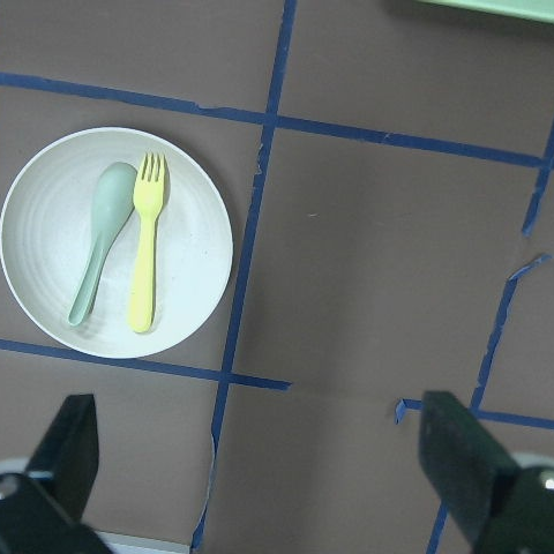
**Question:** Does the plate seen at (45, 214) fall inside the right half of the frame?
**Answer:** no

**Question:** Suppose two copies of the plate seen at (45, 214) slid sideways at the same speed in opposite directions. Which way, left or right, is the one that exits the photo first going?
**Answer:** left

